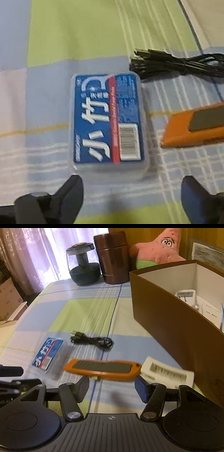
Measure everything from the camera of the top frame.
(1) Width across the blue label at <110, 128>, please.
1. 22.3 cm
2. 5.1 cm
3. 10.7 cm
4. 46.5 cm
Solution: 2
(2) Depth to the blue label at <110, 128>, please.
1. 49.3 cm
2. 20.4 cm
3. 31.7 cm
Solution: 2
